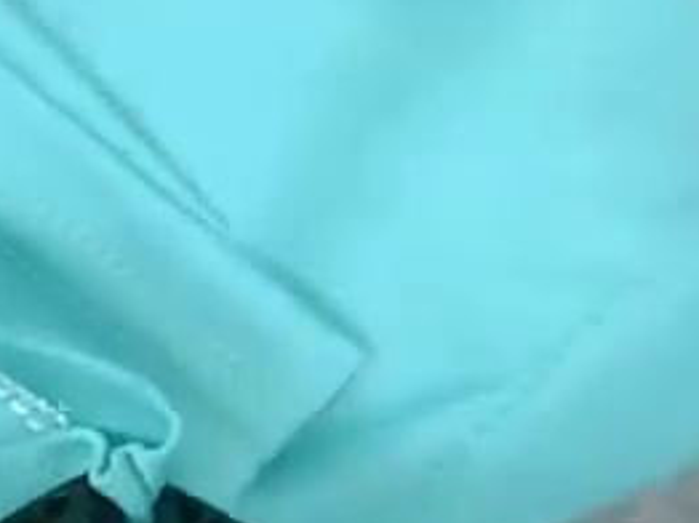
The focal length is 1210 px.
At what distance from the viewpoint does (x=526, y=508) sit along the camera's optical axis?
0.165 meters

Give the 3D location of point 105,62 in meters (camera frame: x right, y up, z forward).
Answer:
(-0.029, 0.024, 0.145)

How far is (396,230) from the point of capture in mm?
155

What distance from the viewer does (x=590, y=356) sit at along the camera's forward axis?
158 mm

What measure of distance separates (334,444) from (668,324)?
0.147ft

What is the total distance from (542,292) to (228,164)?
0.043 m

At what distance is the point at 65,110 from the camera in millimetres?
145

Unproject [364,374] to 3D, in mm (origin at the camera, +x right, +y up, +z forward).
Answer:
(2, -15, 158)

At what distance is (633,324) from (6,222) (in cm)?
7.9

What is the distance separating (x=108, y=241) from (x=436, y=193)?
0.041 metres

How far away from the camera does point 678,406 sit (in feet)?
0.536

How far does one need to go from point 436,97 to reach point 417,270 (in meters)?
0.022

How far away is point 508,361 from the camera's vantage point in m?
0.159

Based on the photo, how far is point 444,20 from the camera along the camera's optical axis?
0.149 meters

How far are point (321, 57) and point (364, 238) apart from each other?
2.3 cm

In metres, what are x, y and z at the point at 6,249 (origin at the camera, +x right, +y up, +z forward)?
(-0.042, 0.002, 0.146)

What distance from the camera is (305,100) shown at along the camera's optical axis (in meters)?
0.149

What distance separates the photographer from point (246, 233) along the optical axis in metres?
0.151
